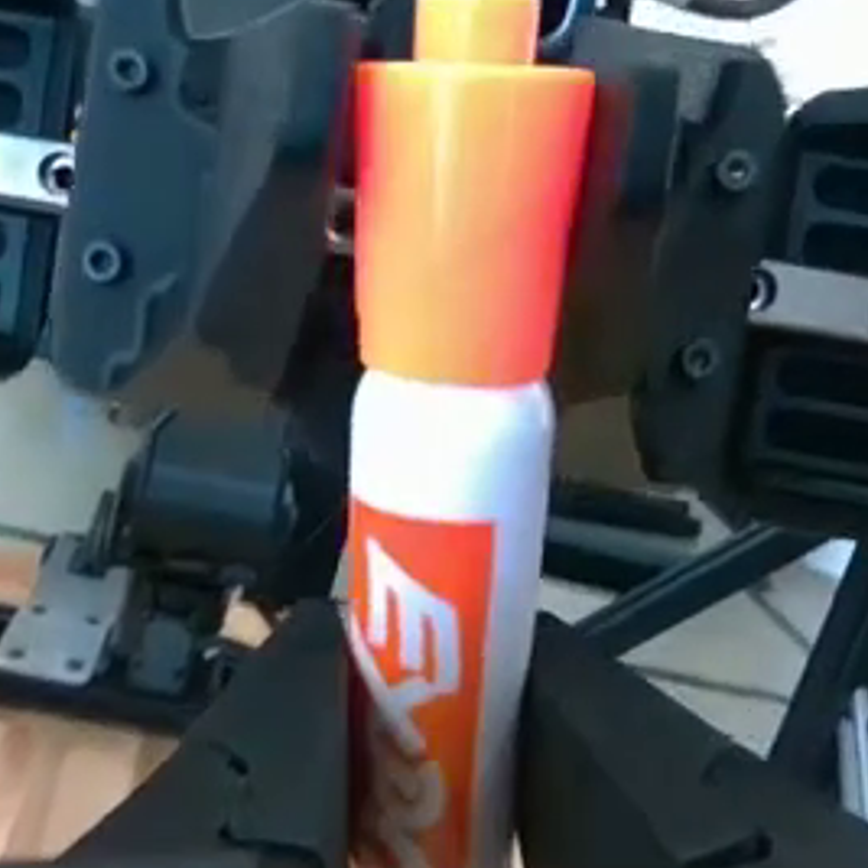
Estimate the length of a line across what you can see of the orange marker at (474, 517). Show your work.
Real size: about 1.5 cm
Edge pixels: (353, 515), (544, 519)
Apparent size = sqrt((544 - 353)^2 + (519 - 515)^2) = 191 px
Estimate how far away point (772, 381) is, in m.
0.156
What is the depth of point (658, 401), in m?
0.137
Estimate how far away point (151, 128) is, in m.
0.130
